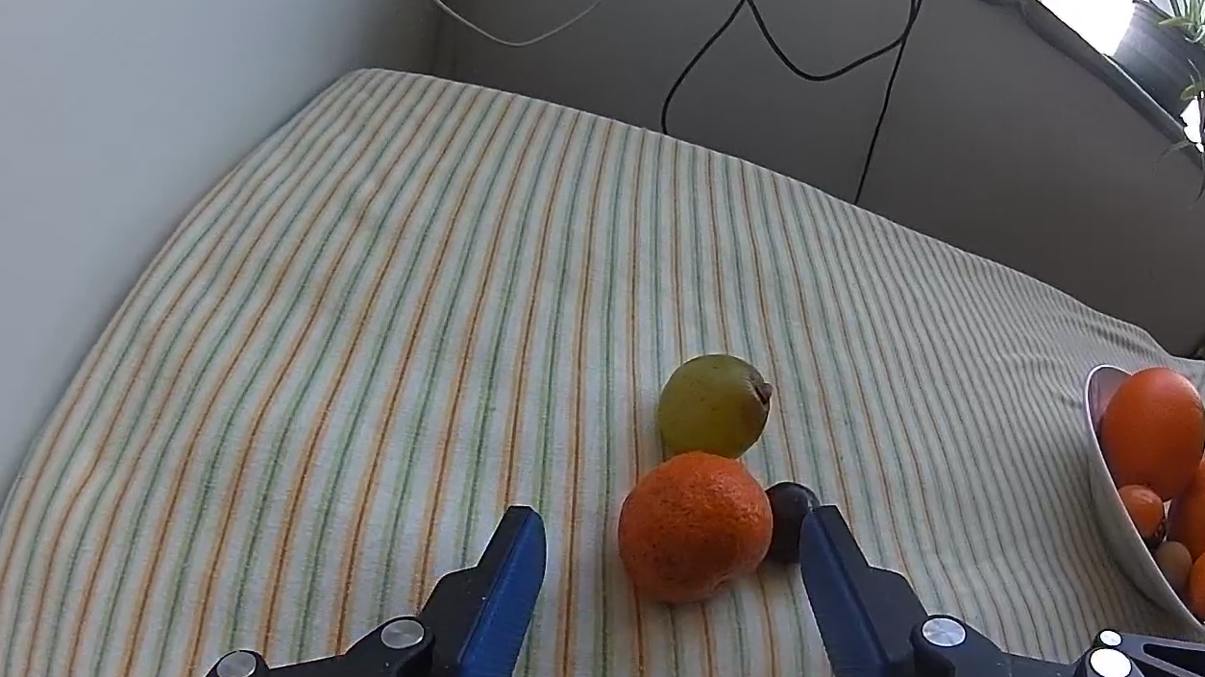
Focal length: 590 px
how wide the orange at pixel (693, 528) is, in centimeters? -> Just about 3.8 cm.
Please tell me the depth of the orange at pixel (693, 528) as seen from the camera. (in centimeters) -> Estimated at 13.2 cm.
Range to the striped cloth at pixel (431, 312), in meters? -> It's roughly 0.183 m from the lens.
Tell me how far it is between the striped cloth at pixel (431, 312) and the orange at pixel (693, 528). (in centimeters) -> About 11.3 cm.
